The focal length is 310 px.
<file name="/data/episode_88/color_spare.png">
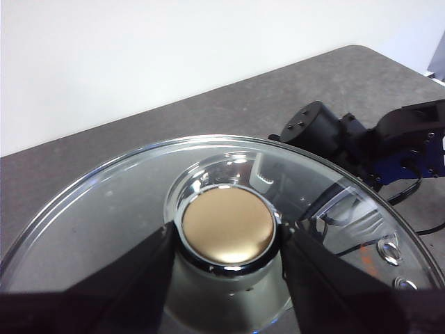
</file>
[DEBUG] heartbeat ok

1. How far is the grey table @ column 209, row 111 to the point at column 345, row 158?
56.3 cm
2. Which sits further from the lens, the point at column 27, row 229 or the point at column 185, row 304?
The point at column 27, row 229
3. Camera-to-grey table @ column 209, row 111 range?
86.8 cm
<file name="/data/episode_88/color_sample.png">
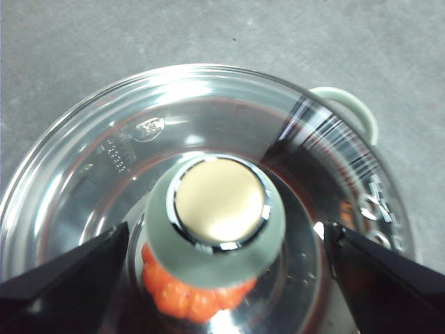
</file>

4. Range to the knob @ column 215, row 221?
13.8 cm
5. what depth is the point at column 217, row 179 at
14.6 cm
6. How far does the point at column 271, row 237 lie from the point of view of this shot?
15.7 cm
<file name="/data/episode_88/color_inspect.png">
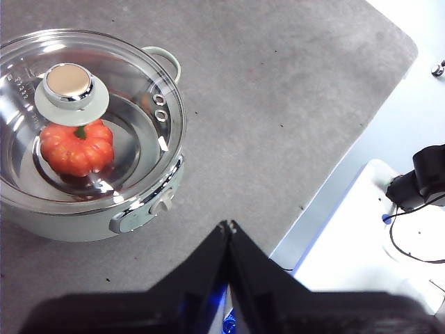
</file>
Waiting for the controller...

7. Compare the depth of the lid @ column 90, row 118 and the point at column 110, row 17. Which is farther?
The point at column 110, row 17
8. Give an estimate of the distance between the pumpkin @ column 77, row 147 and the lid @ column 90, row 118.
6.0 cm
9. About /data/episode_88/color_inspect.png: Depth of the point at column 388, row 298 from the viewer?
5.6 cm
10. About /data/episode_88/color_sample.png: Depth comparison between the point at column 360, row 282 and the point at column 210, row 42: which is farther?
The point at column 210, row 42
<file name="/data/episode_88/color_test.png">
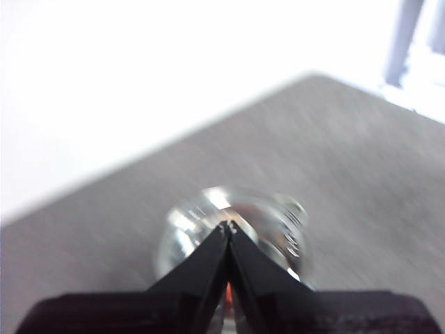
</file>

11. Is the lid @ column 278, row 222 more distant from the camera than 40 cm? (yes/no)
Yes
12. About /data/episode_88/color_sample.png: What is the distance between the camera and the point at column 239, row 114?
24.8 cm
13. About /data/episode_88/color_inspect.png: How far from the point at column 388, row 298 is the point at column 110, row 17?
66.8 cm
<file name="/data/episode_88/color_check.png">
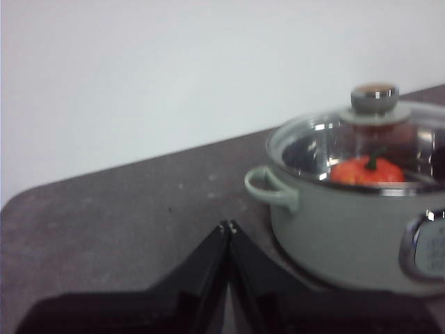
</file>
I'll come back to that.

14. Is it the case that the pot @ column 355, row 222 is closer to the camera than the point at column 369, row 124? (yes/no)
Yes
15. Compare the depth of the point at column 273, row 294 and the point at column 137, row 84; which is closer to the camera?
The point at column 273, row 294
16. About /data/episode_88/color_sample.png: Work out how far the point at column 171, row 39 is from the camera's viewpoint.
42.2 cm
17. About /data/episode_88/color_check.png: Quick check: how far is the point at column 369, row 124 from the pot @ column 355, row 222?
11.0 cm
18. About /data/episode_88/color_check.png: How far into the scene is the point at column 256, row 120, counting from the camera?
86.1 cm
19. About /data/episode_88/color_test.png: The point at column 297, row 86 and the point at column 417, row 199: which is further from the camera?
The point at column 297, row 86
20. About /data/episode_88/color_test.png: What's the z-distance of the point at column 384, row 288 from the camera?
57.4 cm
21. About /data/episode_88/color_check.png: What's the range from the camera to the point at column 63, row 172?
75.5 cm
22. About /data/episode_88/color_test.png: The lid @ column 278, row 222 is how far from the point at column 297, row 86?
76.3 cm
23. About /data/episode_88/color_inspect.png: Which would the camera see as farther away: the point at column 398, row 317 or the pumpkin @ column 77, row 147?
The pumpkin @ column 77, row 147
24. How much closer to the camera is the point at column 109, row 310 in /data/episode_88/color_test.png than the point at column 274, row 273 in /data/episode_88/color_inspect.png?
3.4 cm
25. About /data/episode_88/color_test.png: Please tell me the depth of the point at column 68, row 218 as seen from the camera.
76.8 cm
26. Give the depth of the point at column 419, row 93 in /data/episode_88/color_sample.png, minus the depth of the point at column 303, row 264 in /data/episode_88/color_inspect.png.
-7.7 cm
